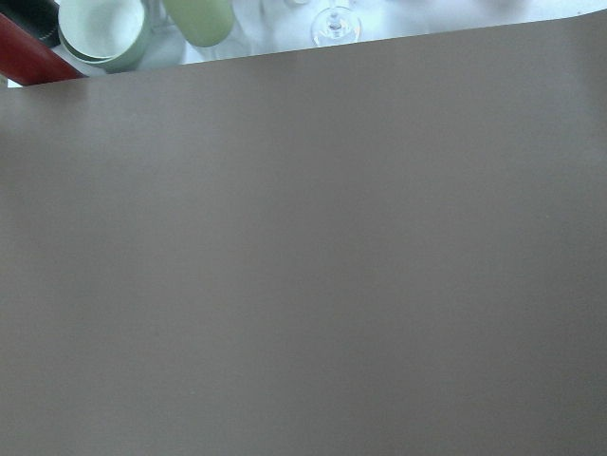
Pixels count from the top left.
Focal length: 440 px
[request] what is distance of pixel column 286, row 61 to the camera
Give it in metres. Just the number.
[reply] 0.512
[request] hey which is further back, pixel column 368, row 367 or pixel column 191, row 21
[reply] pixel column 191, row 21
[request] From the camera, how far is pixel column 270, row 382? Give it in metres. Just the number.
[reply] 0.463
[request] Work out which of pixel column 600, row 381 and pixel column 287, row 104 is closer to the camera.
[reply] pixel column 600, row 381
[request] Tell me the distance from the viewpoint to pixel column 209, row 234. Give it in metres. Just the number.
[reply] 0.496
